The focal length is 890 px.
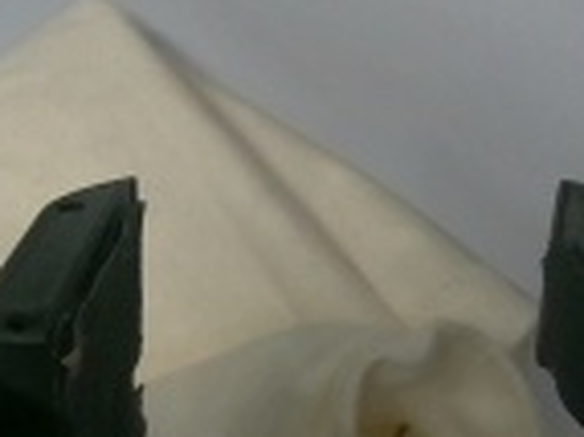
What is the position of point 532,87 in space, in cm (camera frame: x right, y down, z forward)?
(4.9, -2.7, 18.4)

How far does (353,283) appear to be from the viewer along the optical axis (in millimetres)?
164

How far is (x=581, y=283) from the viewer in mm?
92

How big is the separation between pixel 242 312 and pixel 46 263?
3.28 inches

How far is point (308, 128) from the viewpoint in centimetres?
18.1

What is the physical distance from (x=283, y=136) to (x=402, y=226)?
0.031 meters

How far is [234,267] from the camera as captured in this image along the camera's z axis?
0.168 meters

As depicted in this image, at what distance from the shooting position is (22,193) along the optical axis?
0.179m

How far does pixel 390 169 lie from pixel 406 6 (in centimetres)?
4.1

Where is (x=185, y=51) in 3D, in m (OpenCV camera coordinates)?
(-0.023, -0.037, 0.192)

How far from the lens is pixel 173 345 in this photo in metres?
0.162

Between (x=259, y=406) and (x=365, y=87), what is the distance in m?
0.079

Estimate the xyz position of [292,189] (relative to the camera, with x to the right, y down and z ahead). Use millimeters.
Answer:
(0, -6, 175)

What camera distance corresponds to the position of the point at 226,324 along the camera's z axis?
0.532 ft

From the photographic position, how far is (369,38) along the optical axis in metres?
0.191

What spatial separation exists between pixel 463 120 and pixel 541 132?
15 millimetres

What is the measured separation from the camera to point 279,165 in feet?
0.583

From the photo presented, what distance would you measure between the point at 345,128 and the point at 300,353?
0.191 ft
